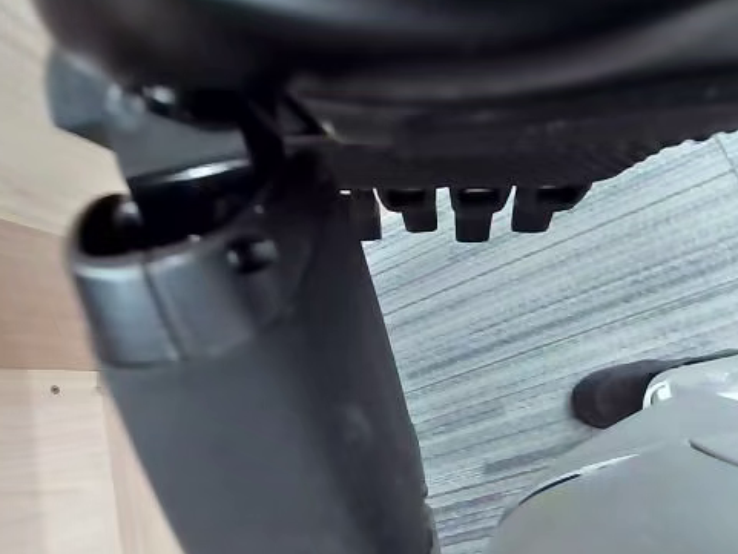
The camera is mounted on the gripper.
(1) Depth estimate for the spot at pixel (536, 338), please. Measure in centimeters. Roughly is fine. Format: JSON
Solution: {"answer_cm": 58}
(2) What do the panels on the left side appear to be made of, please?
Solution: Wood or a wood-look board
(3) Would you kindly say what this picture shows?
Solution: It shows a close-up of black and dark grey equipment above a streaky grey floor, with light wooden panels on the left and a smooth grey object at the lower right.
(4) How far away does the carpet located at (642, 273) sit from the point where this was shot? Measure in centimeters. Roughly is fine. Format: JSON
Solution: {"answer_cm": 54}
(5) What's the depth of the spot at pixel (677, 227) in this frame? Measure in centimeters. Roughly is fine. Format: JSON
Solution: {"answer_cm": 53}
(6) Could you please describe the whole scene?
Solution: A dark, tubular piece of equipment and a large black part fill much of the view, seen close up and slightly blurred. Behind them is a grey, streaky floor covering, with pale wooden panels along the left side. A smooth grey object with a dark rounded part beside it sits at the lower right.
